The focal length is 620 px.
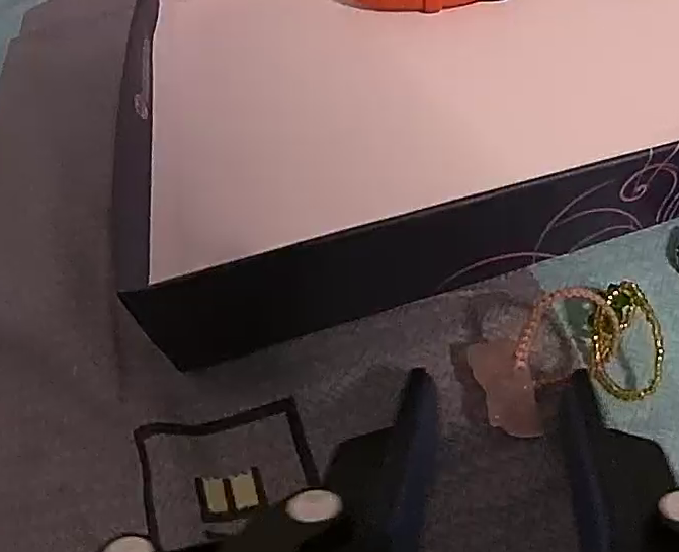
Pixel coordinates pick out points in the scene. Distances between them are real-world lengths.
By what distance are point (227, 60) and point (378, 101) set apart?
2.52 inches

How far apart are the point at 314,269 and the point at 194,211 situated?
0.06 m

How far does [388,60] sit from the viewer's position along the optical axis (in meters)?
0.20

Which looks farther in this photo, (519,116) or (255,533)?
(519,116)

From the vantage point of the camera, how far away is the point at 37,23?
26.4 cm

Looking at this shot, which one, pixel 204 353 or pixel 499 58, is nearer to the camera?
pixel 204 353

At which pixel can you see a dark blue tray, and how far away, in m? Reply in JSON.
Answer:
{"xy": [411, 258], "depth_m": 0.129}

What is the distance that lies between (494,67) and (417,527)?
0.500 ft

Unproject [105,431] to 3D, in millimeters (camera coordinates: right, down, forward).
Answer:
(-57, 36, 138)

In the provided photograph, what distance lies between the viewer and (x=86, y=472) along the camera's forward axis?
0.13 m

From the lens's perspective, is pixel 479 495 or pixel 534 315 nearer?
pixel 479 495

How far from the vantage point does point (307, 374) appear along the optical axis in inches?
5.48

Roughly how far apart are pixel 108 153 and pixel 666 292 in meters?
0.17

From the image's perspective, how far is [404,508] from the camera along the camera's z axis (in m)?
0.08

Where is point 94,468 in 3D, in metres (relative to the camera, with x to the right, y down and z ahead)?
(-0.059, 0.044, 0.133)

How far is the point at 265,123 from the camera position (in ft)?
0.62

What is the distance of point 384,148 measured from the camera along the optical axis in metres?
0.17

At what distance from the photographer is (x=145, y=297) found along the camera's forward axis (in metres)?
0.12
